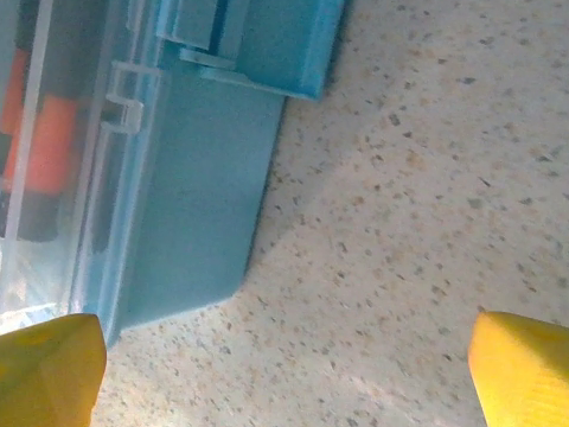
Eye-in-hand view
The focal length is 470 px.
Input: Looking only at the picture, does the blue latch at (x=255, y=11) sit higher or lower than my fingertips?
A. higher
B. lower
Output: A.
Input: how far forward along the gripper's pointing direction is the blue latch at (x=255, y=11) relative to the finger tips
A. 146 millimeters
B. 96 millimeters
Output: B.
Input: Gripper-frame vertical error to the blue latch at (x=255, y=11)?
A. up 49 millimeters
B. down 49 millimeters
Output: A.
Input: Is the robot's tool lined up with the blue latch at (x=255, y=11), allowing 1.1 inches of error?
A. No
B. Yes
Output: A.
